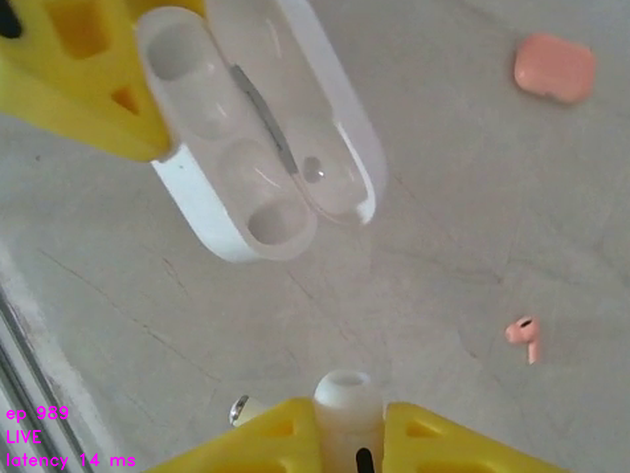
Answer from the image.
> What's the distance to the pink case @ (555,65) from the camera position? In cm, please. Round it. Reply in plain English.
Roughly 37 centimetres from the viewpoint.
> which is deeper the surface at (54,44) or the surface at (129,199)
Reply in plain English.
The surface at (129,199) is further away.
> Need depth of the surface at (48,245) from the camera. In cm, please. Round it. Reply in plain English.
That's 33 centimetres.
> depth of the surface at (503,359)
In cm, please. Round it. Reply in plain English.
Close to 34 centimetres.
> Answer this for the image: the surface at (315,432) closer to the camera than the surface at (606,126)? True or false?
True.
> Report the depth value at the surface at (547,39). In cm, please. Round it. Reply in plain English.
Somewhere near 37 centimetres.
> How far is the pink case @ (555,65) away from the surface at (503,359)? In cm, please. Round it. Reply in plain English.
It comes to 21 centimetres.
